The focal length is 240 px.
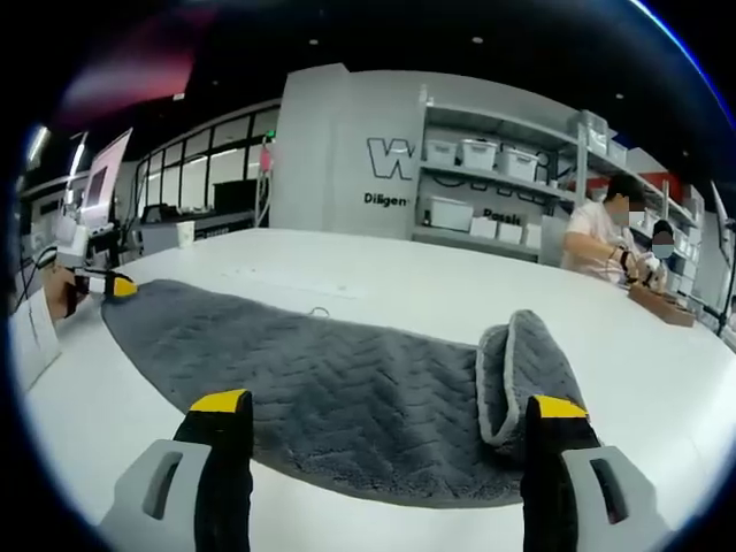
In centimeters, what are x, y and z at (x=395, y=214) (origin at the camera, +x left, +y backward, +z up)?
(-13.5, -259.2, 79.3)

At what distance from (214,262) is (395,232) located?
2303 mm

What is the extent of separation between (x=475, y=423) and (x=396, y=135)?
9.085 feet

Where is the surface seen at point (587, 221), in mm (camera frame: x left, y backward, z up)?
(-962, -815, 309)

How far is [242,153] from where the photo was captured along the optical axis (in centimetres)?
314.3

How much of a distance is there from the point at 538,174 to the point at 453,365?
288.9 centimetres

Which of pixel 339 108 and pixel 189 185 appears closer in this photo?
pixel 339 108

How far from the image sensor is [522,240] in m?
2.098

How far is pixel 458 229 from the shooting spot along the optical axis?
2.146 metres

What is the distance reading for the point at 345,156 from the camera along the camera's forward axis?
2428 millimetres

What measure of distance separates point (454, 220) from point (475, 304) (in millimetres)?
1903

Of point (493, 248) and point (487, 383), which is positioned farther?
point (493, 248)

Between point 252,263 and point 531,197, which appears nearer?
point 252,263

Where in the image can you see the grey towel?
[332, 391]

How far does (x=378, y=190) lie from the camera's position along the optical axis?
252.9 cm

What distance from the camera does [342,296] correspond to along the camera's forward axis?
373 millimetres

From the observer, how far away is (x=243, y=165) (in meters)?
3.203

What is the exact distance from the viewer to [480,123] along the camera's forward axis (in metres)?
1.810
